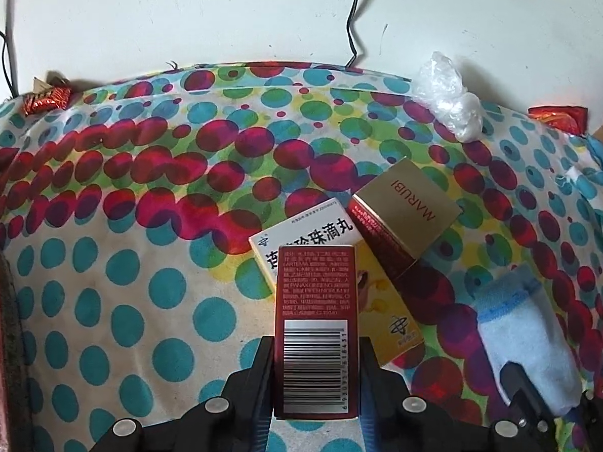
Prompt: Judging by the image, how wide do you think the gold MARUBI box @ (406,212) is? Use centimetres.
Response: About 4.3 centimeters

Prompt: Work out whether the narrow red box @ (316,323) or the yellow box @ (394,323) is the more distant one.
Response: The yellow box

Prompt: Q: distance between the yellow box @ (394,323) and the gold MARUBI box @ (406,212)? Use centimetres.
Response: About 5.3 centimeters

